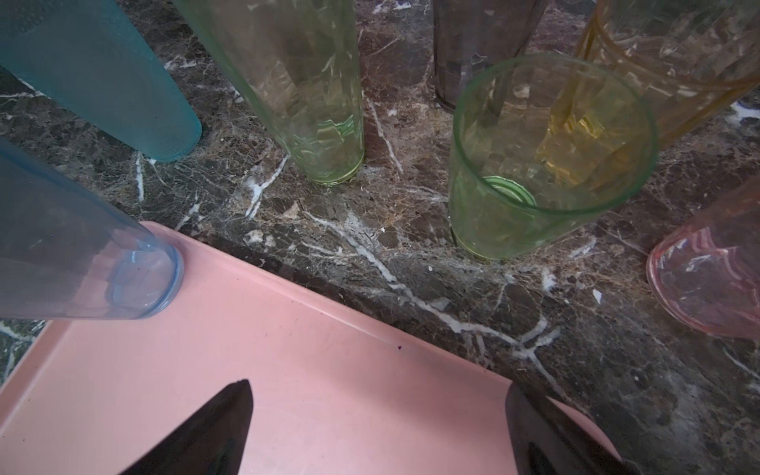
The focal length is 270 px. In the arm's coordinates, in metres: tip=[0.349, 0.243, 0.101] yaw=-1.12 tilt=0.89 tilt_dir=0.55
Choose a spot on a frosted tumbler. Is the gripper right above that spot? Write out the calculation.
Frosted tumbler: pixel (72, 45)
Going straight down, the gripper lands at: (390, 385)
Error right in the picture ≈ -0.182 m
Error up in the picture ≈ 0.182 m
Picture right, in the arm's axes = (cos(yaw), sin(yaw)) = (cos(-1.12), sin(-1.12)) = (0.436, -0.900)
Picture up, in the arm's axes = (-sin(yaw), cos(yaw)) = (0.900, 0.436)
Move = error right · picture right + error up · picture up = -0.182 · (0.436, -0.900) + 0.182 · (0.900, 0.436) = (0.084, 0.243) m
Target = tip + move = (0.349, 0.243) + (0.084, 0.243) = (0.433, 0.486) m
Distance to move = √(0.084² + 0.243²) = 0.257 m
Lined up (within 0.02 m)? 0.257 ≥ 0.02, so no
